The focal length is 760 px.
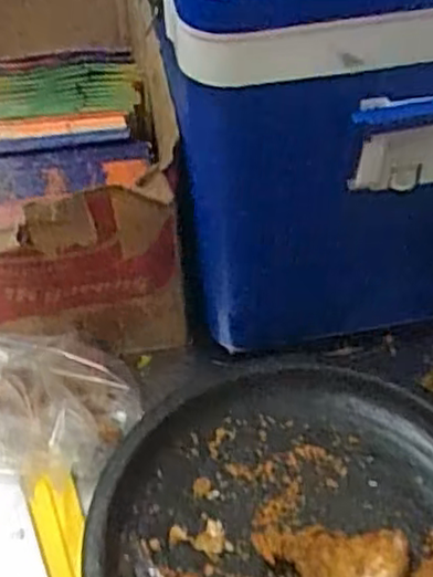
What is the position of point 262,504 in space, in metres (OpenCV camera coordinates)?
(0.039, 0.183, 0.634)

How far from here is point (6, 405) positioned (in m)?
0.656

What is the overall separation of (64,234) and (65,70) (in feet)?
0.779

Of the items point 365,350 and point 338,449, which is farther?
point 365,350

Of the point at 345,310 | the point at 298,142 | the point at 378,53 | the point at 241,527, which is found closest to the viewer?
the point at 378,53

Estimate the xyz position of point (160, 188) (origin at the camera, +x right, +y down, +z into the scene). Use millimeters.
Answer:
(-43, -77, 603)

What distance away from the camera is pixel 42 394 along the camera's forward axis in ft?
2.102

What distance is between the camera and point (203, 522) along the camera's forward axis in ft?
2.029

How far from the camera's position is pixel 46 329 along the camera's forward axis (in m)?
0.693

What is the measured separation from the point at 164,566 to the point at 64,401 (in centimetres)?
15.7

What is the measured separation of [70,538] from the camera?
0.612 meters

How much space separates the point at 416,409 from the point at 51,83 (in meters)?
0.459

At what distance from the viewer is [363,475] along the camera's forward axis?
2.136 feet

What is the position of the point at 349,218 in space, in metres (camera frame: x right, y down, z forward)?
(0.108, -0.056, 0.624)

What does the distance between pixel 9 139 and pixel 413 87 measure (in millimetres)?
377

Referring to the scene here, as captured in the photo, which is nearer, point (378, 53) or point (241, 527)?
point (378, 53)

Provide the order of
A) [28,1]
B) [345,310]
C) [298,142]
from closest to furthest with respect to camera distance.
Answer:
[298,142]
[345,310]
[28,1]

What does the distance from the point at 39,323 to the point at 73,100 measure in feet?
0.728

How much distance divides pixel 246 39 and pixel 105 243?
197mm

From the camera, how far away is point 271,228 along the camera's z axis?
64.9cm

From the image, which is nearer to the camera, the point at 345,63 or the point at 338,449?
the point at 345,63

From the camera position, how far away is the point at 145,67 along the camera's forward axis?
0.757 meters

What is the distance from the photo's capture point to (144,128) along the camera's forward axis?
0.728 metres
